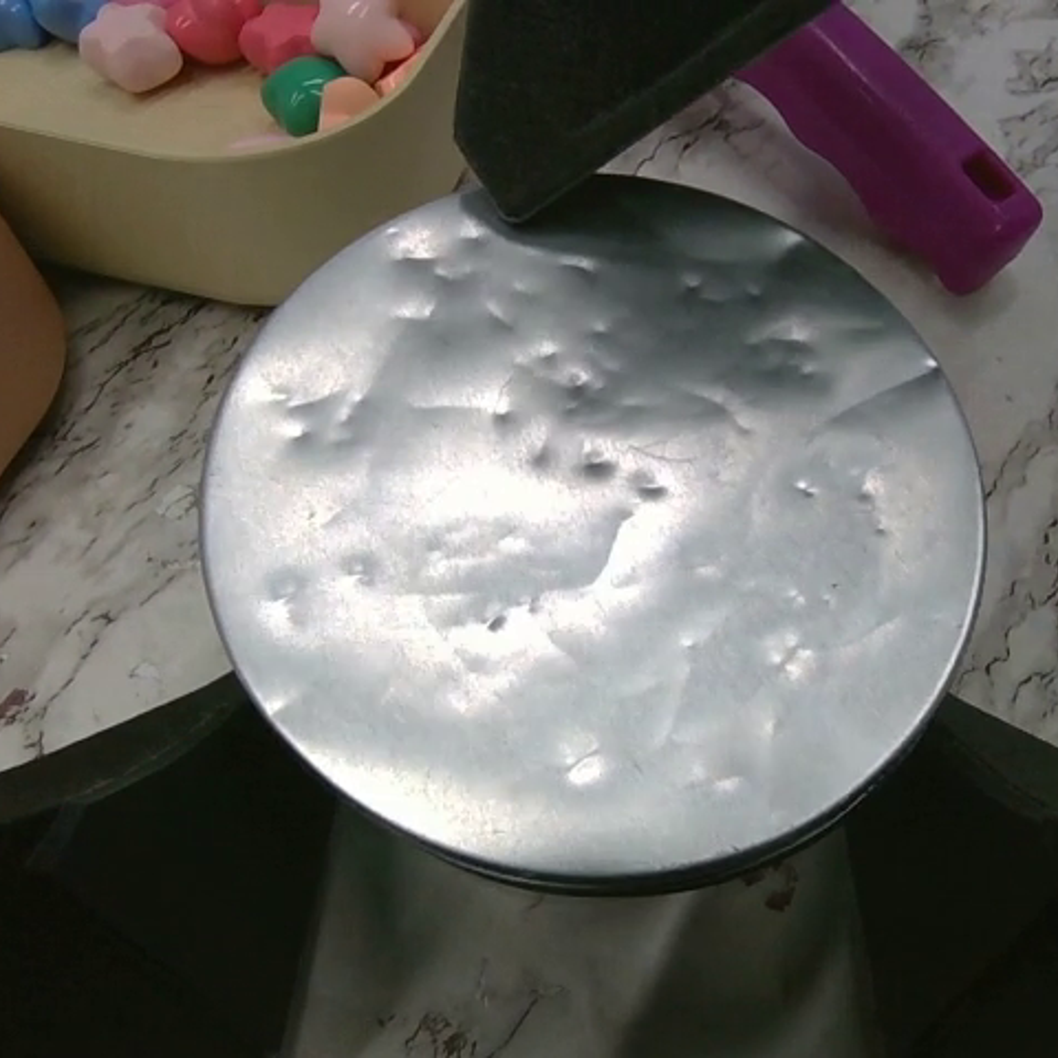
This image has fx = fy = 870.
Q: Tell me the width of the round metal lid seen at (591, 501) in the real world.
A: It measures about 82 mm.
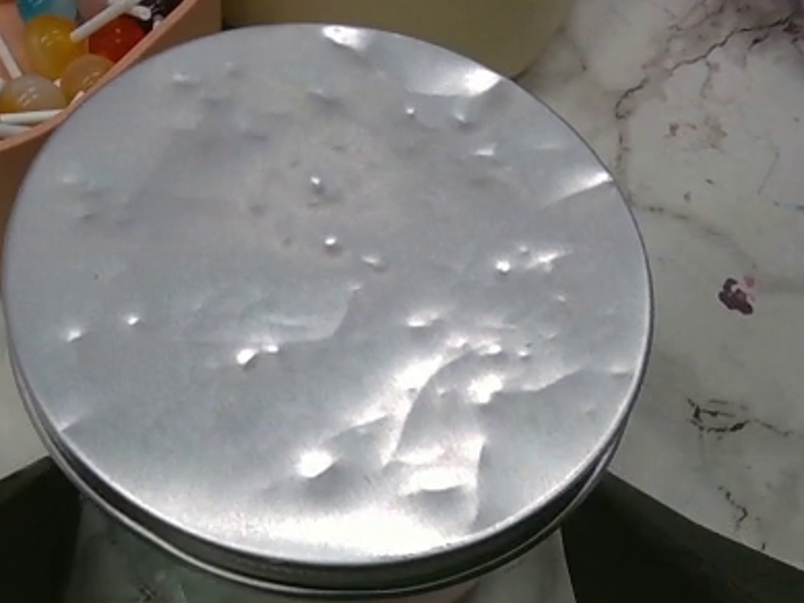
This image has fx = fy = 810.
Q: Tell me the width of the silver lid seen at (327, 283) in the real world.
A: It measures about 79 mm.
